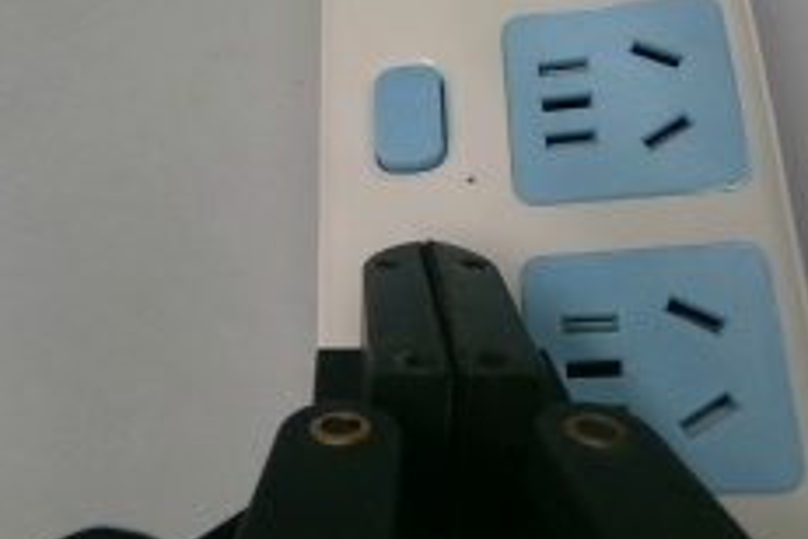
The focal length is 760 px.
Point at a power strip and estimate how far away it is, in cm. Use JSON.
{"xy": [550, 134], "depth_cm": 11.9}
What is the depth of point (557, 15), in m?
0.12
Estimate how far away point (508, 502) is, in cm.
7.5
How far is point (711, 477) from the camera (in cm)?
9.9
